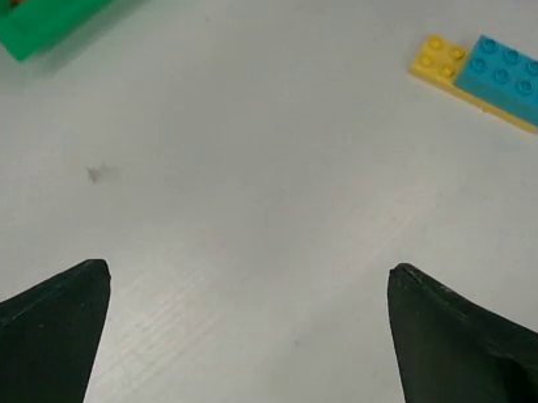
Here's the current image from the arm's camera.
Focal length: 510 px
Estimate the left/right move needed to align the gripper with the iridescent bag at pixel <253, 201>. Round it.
The camera can't see the iridescent bag from here.
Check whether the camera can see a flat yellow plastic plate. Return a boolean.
True
